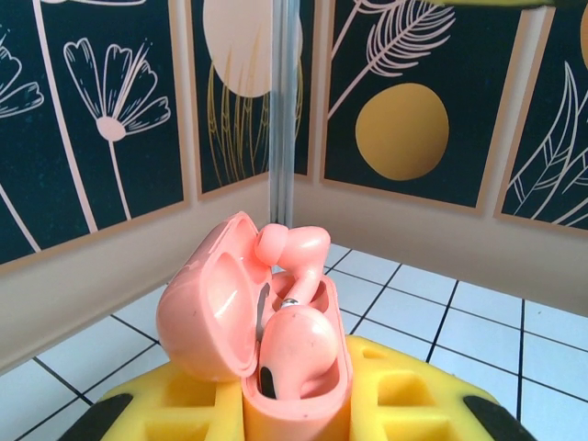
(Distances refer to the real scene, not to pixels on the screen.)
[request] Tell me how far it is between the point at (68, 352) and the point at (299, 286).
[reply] Roughly 46.9 centimetres
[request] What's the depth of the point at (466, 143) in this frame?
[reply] Roughly 63.0 centimetres
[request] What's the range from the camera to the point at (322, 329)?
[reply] Roughly 7.0 centimetres
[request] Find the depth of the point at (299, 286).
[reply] Roughly 8.7 centimetres
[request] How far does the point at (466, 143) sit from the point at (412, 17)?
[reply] Roughly 23.3 centimetres
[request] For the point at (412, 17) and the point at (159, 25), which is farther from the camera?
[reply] The point at (412, 17)
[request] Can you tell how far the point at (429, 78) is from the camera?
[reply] Roughly 62.9 centimetres
